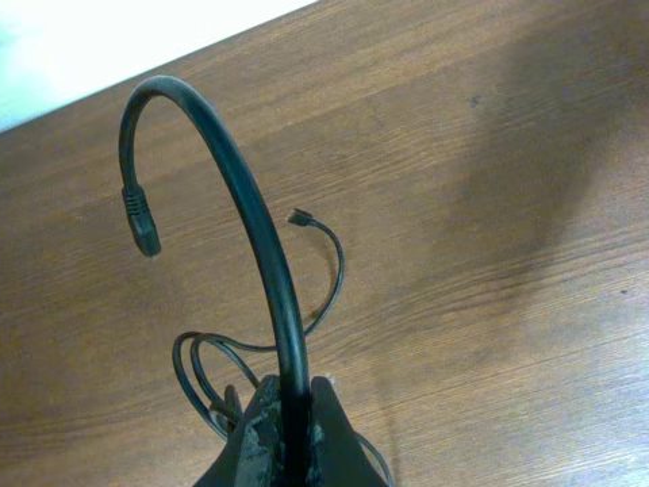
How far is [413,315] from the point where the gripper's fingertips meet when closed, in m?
0.392

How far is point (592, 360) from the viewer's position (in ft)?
1.457

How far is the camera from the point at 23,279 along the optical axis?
1.761ft

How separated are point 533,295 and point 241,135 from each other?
374 millimetres

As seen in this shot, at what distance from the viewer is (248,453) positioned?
0.062 metres

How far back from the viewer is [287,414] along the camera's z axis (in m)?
0.078

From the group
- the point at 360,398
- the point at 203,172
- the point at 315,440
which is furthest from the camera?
the point at 203,172

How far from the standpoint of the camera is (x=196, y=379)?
1.598ft

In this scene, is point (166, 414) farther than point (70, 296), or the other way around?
point (70, 296)

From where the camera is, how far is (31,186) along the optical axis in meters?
0.559

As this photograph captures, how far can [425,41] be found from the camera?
526 millimetres

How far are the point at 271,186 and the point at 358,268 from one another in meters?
0.142

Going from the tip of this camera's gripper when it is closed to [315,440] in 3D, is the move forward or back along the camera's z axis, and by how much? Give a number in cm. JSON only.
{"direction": "back", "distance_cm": 2.8}

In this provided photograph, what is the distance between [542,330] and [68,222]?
1.862 ft

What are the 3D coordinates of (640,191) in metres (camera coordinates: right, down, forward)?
(0.327, -0.054, 0.467)

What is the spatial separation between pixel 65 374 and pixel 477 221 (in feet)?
1.668

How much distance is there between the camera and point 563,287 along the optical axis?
0.459 m

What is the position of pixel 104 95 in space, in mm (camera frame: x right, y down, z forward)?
(-293, -197, 569)

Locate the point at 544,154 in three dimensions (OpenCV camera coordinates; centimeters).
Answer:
(23.8, -9.6, 48.5)

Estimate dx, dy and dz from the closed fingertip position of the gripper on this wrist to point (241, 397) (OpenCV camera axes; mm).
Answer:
(-86, 134, 382)

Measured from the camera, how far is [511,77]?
0.505 meters

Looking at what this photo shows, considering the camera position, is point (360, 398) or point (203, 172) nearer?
point (360, 398)

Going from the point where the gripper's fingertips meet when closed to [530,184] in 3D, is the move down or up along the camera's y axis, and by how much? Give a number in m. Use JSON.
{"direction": "up", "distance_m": 0.097}

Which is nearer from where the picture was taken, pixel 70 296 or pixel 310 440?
pixel 310 440

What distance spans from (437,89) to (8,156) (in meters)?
0.565

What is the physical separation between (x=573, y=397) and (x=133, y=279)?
1.622 ft

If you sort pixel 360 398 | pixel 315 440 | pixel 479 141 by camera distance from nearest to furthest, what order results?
pixel 315 440
pixel 360 398
pixel 479 141
